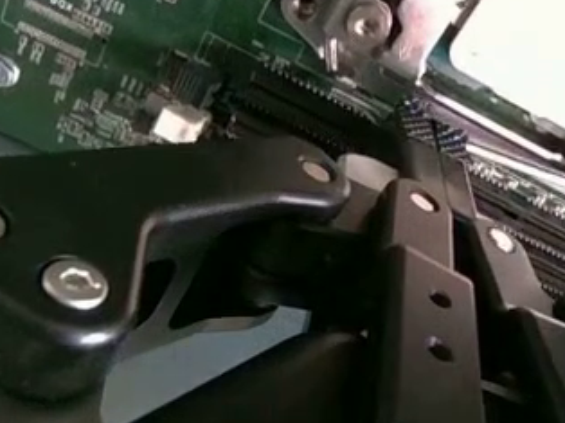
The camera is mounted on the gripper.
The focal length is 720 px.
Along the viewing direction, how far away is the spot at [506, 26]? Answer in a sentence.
Seen from the camera, the spot at [506, 26] lies at a depth of 13.5 cm.

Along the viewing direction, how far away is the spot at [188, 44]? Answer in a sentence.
Seen from the camera, the spot at [188, 44] lies at a depth of 15.5 cm.

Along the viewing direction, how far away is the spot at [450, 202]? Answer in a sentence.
Seen from the camera, the spot at [450, 202] lies at a depth of 12.6 cm.

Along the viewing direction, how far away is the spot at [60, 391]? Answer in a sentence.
Seen from the camera, the spot at [60, 391] lies at a depth of 7.3 cm.

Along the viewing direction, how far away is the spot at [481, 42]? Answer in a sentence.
Seen from the camera, the spot at [481, 42] lies at a depth of 13.7 cm.

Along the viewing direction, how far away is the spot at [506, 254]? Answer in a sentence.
Seen from the camera, the spot at [506, 254] lies at a depth of 11.8 cm.

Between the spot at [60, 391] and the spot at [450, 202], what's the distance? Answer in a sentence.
Between the spot at [60, 391] and the spot at [450, 202], the distance is 7.7 cm.

